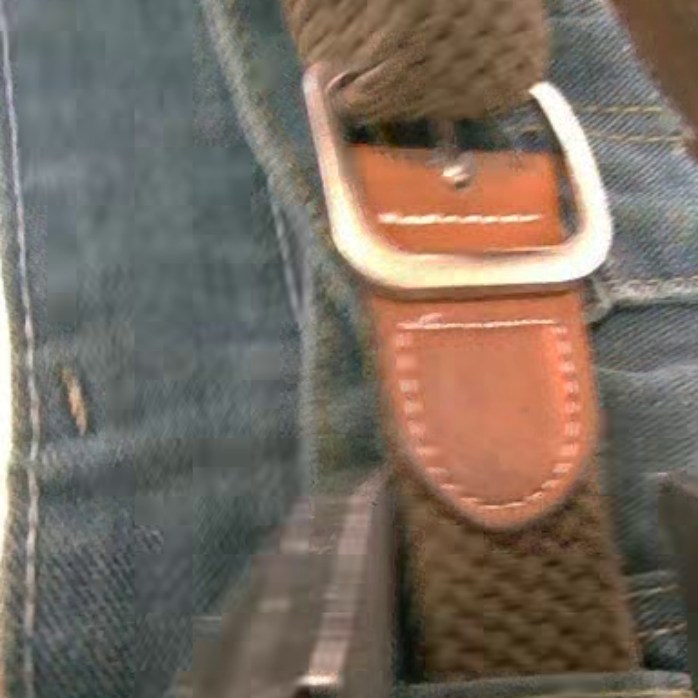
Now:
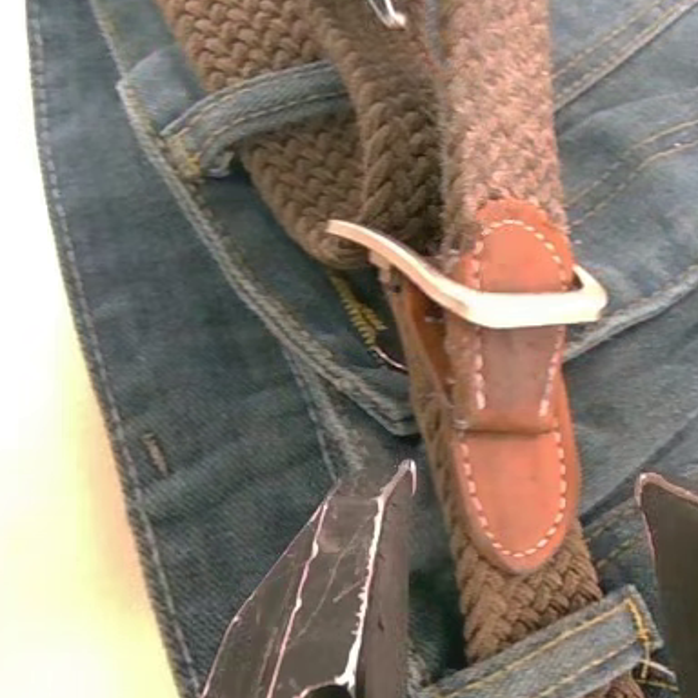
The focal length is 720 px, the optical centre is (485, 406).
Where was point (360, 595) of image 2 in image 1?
on the gripper
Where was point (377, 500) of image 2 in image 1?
on the gripper
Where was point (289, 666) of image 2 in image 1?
on the gripper
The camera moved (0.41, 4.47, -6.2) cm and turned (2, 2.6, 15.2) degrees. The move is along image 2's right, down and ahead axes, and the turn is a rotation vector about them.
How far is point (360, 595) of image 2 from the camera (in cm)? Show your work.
Match in image 1: it moves with the camera, so can't triangulate
Estimated depth ≈ 6.7 cm
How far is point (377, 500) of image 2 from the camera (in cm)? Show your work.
Match in image 1: it moves with the camera, so can't triangulate
Estimated depth ≈ 8.0 cm
